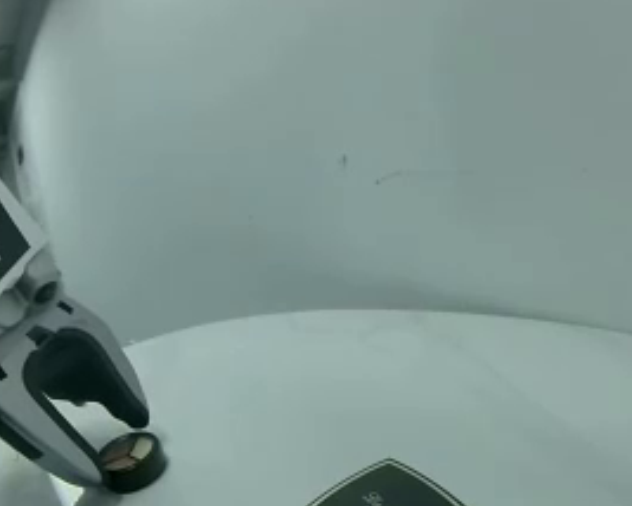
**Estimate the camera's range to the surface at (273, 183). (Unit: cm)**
66.7

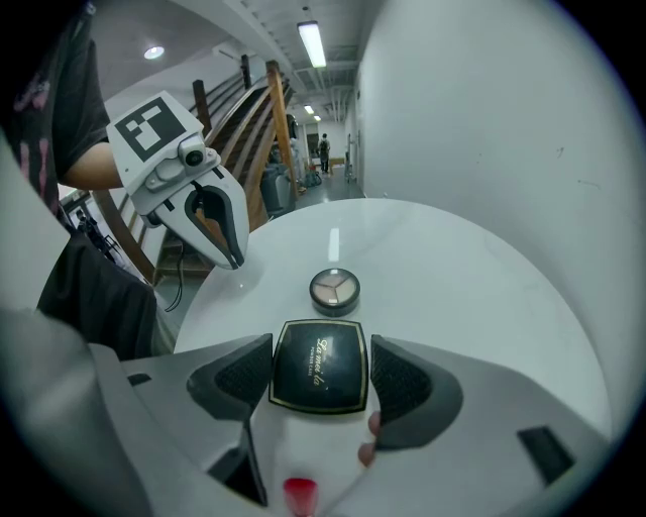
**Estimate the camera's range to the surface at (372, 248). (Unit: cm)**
21.4

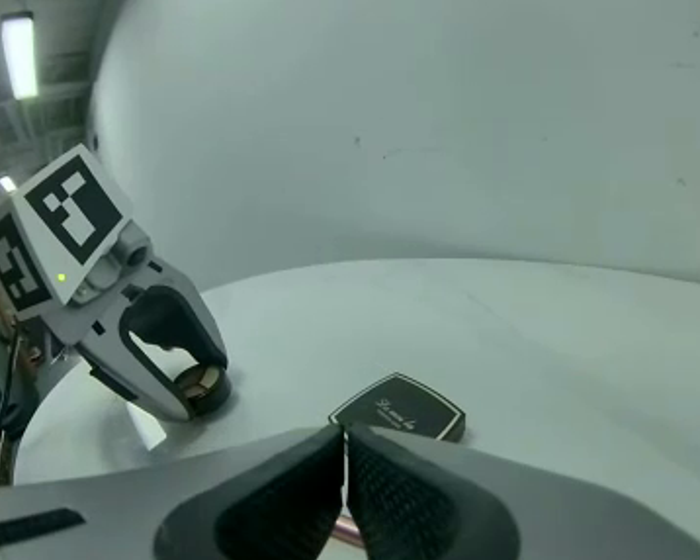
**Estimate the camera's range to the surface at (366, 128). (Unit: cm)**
50.3

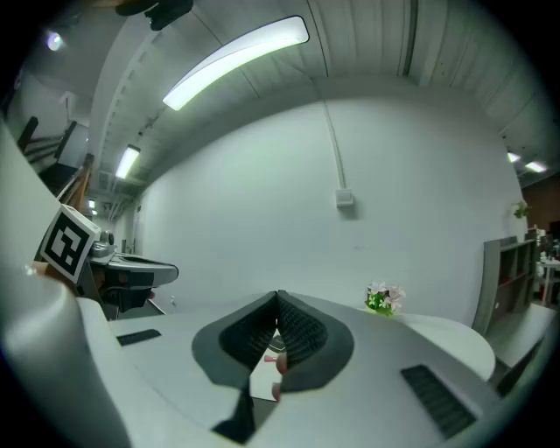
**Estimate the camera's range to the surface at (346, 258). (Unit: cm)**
63.1

